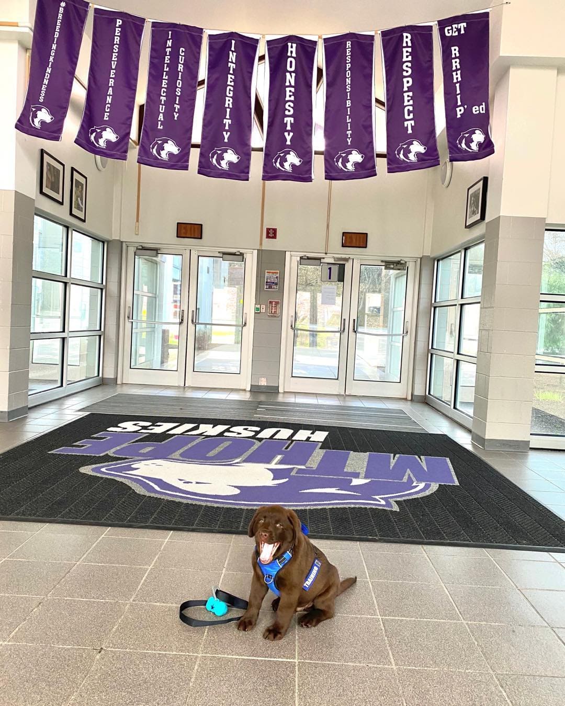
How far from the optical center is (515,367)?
15.4 feet

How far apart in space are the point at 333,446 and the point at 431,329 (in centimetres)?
374

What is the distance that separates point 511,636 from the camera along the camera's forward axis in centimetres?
184

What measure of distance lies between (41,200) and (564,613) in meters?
5.57

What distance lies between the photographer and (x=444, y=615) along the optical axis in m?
1.96

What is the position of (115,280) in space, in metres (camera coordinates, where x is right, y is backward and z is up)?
(-2.48, -7.65, 1.08)

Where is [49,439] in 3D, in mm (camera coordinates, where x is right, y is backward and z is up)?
(-1959, -4332, -725)

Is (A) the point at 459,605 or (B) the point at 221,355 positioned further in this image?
(B) the point at 221,355

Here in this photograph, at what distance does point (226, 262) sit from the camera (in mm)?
7742

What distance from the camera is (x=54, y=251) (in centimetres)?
606

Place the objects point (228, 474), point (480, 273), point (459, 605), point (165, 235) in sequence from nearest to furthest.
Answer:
1. point (459, 605)
2. point (228, 474)
3. point (480, 273)
4. point (165, 235)

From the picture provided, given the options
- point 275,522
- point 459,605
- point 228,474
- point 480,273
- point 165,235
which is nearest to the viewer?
point 275,522

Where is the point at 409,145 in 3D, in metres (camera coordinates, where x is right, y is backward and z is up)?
(1.12, -4.53, 1.83)

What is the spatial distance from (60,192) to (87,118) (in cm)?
143

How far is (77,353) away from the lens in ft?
22.6

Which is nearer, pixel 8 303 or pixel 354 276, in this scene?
pixel 8 303

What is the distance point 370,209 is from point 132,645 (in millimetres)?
6897

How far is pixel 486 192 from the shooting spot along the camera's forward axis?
5.15m

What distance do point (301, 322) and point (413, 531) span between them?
522 centimetres

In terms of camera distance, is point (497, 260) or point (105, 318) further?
point (105, 318)

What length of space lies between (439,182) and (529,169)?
266 cm

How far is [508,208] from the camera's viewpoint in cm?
465

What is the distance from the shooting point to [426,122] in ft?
14.8
